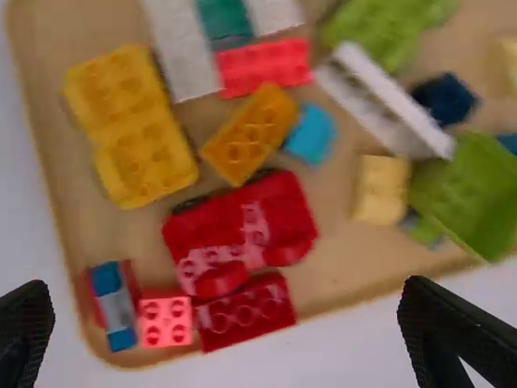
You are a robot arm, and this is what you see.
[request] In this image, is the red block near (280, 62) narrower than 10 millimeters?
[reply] no
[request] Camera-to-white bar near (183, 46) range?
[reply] about 235 millimeters
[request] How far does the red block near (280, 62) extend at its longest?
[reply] about 59 millimeters
